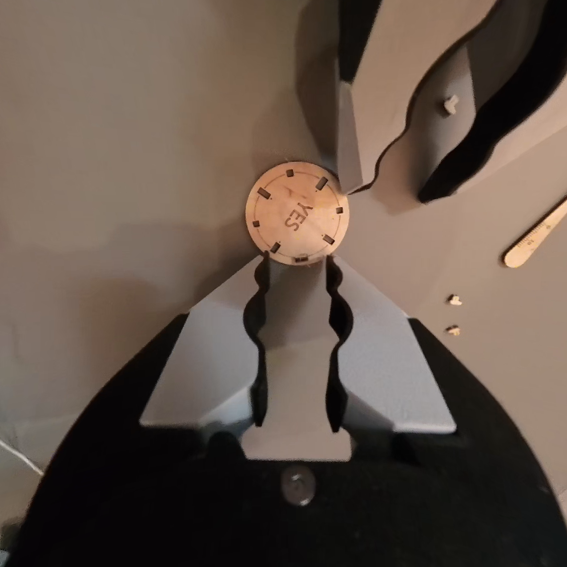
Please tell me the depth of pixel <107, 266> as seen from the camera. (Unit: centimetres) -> Its depth is about 17.3 cm.
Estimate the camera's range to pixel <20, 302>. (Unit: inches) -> Depth: 7.4 in.
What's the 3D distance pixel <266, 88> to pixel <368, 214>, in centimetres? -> That's roughly 7.5 cm.
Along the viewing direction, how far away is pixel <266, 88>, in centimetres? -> I'd say 12.8 cm.
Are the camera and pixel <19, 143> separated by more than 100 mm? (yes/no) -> yes
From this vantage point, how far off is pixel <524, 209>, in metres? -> Looks like 0.143 m.
